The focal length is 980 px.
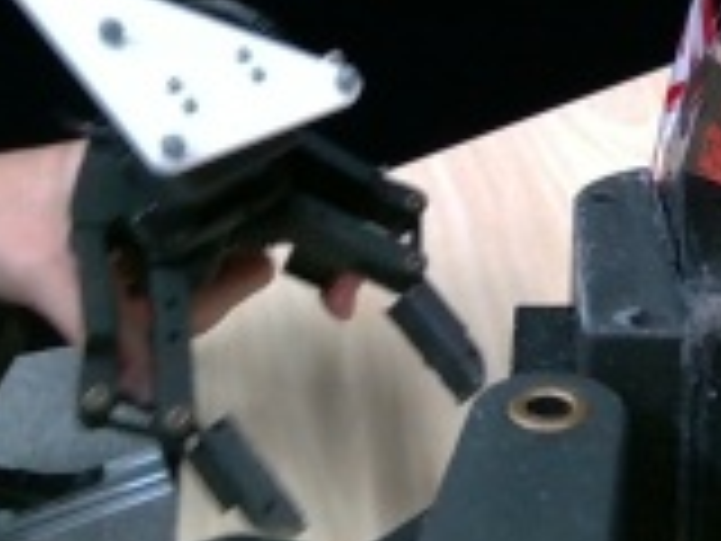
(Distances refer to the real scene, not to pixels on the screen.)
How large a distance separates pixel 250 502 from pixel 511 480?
0.755 feet

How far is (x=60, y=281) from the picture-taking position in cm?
33.5

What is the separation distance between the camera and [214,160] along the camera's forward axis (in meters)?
0.30

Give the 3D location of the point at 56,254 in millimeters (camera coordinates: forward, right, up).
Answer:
(332, -93, 6)

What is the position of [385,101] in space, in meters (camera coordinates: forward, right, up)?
(1.112, 0.030, 0.192)

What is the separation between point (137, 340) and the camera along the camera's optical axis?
305 millimetres

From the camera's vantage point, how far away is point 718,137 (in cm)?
10.2

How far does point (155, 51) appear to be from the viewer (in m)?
0.28

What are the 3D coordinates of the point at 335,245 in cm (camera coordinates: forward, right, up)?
(32.7, -0.7, 0.9)

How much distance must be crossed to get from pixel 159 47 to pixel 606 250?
211 millimetres

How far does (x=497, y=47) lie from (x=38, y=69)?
0.48m

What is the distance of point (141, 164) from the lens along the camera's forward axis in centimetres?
30.2

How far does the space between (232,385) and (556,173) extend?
18.4 cm

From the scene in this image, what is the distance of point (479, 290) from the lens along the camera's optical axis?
440 mm

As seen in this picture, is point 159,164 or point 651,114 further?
point 651,114

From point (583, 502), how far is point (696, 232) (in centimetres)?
3.9

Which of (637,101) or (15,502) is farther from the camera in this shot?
(15,502)

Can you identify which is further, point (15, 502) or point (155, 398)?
point (15, 502)

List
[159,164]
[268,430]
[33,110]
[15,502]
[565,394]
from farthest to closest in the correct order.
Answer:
[15,502] → [33,110] → [268,430] → [159,164] → [565,394]

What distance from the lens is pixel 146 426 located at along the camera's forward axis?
0.30m

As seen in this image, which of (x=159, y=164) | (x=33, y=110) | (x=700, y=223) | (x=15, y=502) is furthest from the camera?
(x=15, y=502)

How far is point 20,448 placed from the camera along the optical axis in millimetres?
1539
